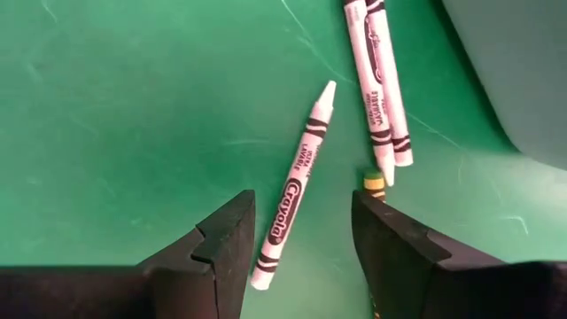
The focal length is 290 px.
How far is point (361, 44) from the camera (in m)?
0.120
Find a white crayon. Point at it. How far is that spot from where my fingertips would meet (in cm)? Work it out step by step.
Where the fingertips would meet: at (308, 207), depth ~ 10.9 cm
White crayon: at (322, 112), depth ~ 12.0 cm
Ahead = object depth - fingertip depth = 12.0 - 10.9 = 1.1 cm
Right of the fingertips ~ 0.7 cm
Down from the fingertips ~ -3.8 cm
Total distance = sqrt(ahead**2 + right**2 + down**2) = sqrt(1.1**2 + 0.7**2 + (-3.8)**2) = 4.0 cm
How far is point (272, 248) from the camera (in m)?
0.123
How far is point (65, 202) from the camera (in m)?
0.108
